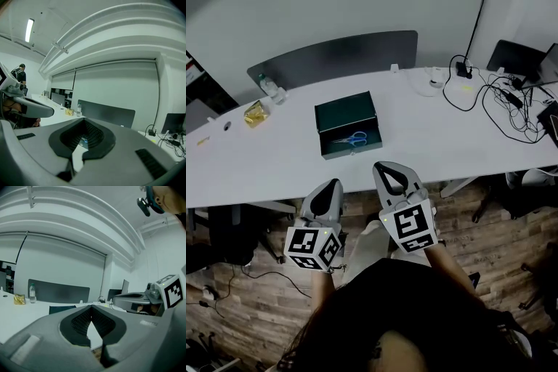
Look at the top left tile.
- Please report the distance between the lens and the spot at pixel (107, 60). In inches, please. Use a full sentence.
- The estimated depth of the spot at pixel (107, 60) from the camera is 38.2 inches.
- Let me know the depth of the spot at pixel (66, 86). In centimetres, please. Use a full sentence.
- The distance from the camera to the spot at pixel (66, 86) is 157.7 centimetres.
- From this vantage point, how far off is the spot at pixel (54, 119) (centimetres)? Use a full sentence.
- The z-distance from the camera to the spot at pixel (54, 119) is 53.3 centimetres.
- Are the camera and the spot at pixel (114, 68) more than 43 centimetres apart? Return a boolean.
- True
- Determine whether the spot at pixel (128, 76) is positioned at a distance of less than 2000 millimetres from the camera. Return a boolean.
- True
